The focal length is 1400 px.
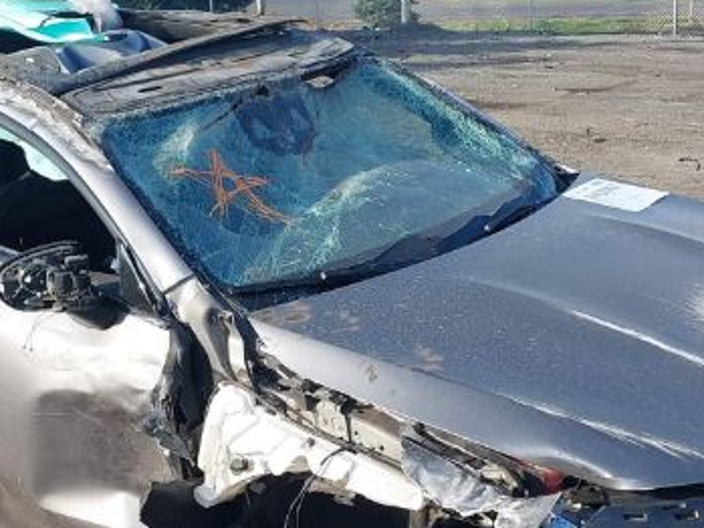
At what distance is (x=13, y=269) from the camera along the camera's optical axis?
3.68 metres

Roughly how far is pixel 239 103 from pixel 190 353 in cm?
106

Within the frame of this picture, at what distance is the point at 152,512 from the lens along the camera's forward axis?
3.65 m

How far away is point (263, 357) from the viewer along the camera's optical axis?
11.5 feet

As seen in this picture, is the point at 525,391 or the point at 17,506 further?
the point at 17,506

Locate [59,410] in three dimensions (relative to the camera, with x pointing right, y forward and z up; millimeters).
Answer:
(-807, 3820, -404)

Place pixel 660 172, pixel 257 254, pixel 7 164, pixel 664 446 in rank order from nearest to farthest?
pixel 664 446, pixel 257 254, pixel 7 164, pixel 660 172

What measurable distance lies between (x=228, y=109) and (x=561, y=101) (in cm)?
1142

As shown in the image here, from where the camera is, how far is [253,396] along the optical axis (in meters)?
3.51

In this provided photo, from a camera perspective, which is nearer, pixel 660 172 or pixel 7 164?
pixel 7 164

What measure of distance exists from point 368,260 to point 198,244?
1.63 ft

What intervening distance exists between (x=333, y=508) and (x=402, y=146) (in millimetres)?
1514

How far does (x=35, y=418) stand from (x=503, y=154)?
1.94 meters

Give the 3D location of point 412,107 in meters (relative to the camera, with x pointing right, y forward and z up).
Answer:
(0.21, 4.95, 0.55)

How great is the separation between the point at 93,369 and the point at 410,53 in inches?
733

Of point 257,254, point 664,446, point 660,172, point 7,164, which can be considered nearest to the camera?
point 664,446

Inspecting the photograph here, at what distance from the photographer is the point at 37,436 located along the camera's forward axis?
389 centimetres

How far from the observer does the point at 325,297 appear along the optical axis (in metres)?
3.74

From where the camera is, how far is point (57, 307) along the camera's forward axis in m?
3.70

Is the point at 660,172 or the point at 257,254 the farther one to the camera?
the point at 660,172

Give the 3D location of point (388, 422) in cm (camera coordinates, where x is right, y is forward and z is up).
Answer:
(9, 332, -38)

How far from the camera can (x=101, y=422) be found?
376 cm

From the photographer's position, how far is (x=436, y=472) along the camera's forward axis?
10.5ft
